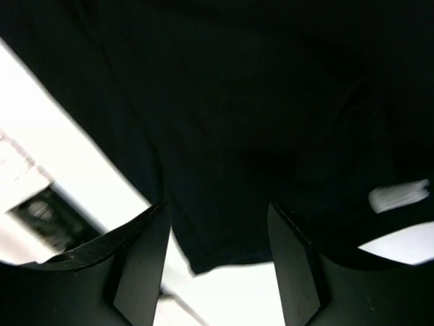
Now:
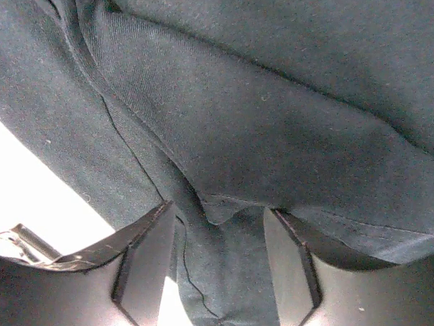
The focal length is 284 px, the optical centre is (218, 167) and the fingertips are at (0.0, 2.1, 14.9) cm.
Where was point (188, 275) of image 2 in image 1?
[179, 207]
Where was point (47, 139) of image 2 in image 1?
[69, 87]
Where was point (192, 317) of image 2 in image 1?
[185, 250]
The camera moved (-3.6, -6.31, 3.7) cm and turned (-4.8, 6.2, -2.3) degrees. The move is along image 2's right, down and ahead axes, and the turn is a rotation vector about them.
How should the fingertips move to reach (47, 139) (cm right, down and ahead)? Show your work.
In image 1: (69, 87)
Lens distortion: small
With the camera's turn undone = (69, 87) rotated by (4.8, -6.2, 2.3) degrees = (26, 47)
Disparity in y = 47 - 139 = -92 px
Pixels from centre = 47 - 167 = -120 px
Depth = (focal length * move down - pixels from centre * move ahead) / disparity = (284 * (-6.31) - (-120) * 3.7) / (-92) = (-1792.04 - (-444)) / (-92) = -1348.04 / (-92) = 14.7 cm
Right of the camera ≈ -9.0 cm
Down from the camera ≈ -1.5 cm
Offset = (right, down, depth) - fingertips = (-9.0, -1.5, 14.7) - (0.0, 2.1, 14.9) = (-9.0, -3.6, -0.2) cm
Would closing now pinch that exact spot? no
